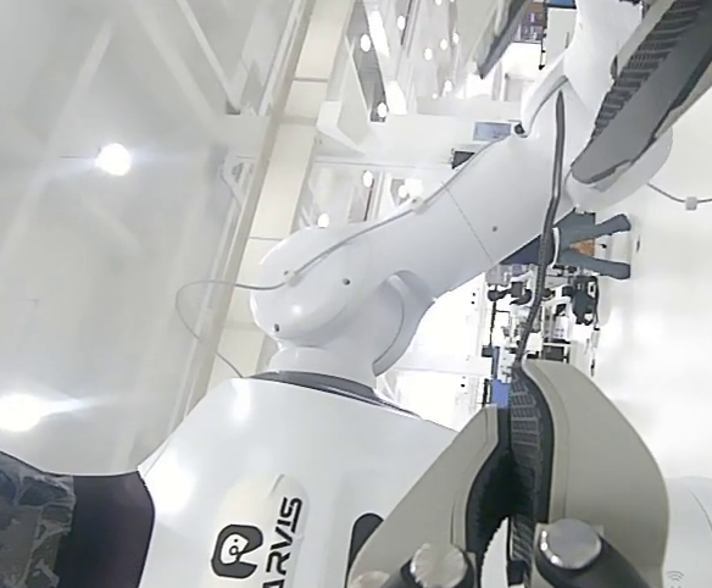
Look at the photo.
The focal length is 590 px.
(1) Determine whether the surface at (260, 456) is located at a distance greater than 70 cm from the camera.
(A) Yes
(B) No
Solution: B
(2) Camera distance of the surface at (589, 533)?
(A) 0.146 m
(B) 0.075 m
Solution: B
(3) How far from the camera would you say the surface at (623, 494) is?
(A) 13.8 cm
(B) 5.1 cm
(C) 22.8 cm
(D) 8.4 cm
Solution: D
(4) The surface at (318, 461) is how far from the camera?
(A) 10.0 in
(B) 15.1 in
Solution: B
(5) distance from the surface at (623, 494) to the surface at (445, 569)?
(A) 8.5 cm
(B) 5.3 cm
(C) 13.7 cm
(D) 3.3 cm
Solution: D
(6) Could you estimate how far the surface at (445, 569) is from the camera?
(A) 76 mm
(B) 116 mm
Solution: A
